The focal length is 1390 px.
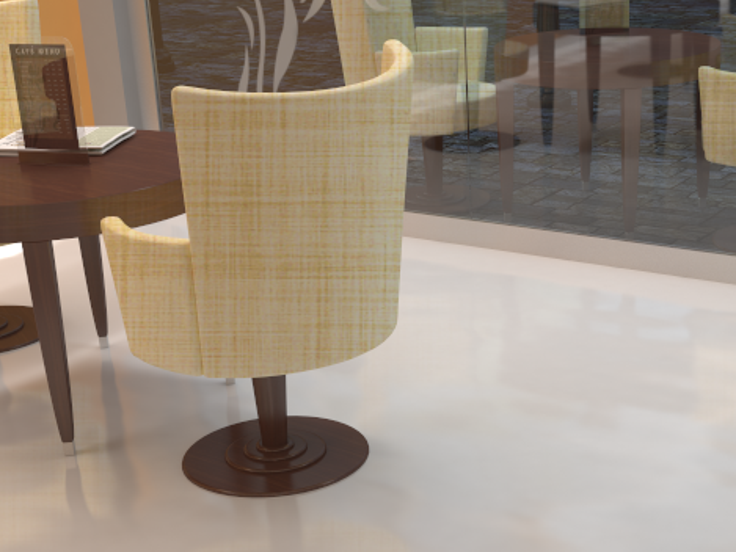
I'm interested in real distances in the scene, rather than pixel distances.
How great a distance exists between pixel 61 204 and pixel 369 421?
980 millimetres

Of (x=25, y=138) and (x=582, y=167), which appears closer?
(x=25, y=138)

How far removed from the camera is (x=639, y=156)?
4.78 meters

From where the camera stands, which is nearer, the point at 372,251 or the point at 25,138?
the point at 372,251

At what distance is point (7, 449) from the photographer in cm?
374

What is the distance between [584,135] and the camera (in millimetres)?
4882

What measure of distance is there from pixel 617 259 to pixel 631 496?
180cm

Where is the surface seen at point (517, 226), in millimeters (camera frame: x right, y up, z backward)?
(552, 182, -5147)

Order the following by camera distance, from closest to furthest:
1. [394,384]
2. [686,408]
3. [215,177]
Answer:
[215,177]
[686,408]
[394,384]

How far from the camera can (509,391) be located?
3907 millimetres

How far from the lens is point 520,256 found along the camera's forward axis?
513 centimetres

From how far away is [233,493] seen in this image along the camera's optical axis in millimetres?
3384

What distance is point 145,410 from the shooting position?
3941 millimetres

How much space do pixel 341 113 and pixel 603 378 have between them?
135 centimetres

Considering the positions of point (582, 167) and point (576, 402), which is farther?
point (582, 167)

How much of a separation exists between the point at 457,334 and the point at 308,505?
3.94ft

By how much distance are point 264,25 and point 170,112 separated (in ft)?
2.20

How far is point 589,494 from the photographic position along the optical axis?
10.7ft

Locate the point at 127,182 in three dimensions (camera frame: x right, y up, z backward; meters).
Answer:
(-0.60, 0.23, -3.61)

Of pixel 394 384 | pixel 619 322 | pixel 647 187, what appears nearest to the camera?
pixel 394 384

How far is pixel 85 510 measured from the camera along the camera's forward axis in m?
3.37

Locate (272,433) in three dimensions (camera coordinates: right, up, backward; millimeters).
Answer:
(-242, -400, -3537)

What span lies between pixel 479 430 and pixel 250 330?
83cm
